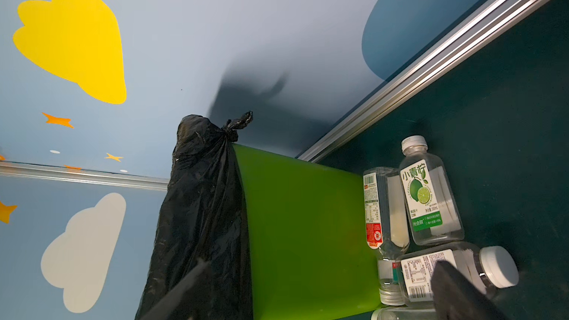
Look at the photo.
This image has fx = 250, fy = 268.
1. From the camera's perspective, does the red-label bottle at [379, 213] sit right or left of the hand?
right
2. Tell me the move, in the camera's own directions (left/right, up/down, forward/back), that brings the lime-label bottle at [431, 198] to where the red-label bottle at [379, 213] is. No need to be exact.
0.06 m left; 0.04 m down; 0.05 m forward
